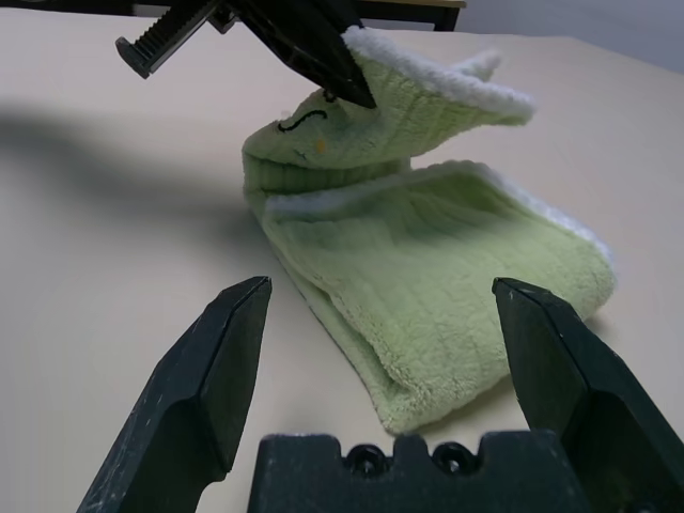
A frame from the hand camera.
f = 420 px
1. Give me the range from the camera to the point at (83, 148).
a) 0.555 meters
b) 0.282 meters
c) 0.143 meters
b)
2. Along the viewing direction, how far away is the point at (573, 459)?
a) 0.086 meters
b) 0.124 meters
a)
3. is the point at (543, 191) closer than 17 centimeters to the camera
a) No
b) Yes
a)
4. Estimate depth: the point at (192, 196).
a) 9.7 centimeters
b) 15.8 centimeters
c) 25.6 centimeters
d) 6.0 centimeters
c)
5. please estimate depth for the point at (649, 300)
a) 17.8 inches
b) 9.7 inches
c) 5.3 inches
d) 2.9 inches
b)
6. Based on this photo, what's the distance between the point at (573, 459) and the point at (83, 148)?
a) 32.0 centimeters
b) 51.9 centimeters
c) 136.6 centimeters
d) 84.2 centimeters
a)
